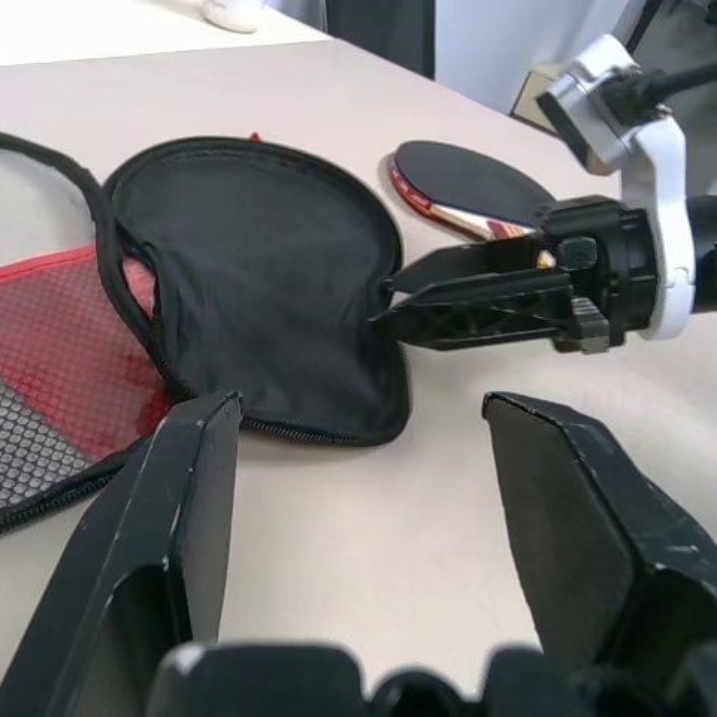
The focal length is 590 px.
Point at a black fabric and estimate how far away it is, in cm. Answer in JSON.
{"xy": [272, 250], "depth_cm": 32.8}
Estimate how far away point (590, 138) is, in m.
0.221
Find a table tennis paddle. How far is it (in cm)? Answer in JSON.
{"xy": [454, 185], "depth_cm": 48.2}
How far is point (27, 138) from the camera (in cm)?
36.6
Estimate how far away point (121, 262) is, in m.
0.284
